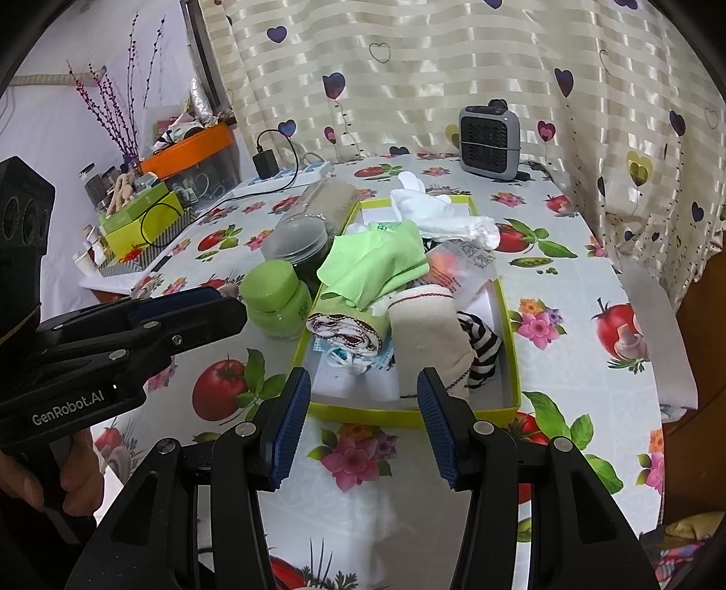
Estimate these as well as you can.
Q1. Which object lies further away from the lens, the beige roll at (427,331) or the surface at (551,319)?
A1. surface at (551,319)

Q2. Does the green-lidded jar at (277,295) sit beyond the 10 centimetres mark from the camera?
A2. yep

Q3. camera distance: the grey heater at (488,136) less than the light green cloth at (377,263)?
A3. nope

Q4. what depth is the blue face mask at (350,359) at
Answer in centimeters. Just the number.
A4. 19.4

Q5. Q: distance between the light green cloth at (377,263) and the grey heater at (488,136)? Answer in centimeters. Just the number.
A5. 38.8

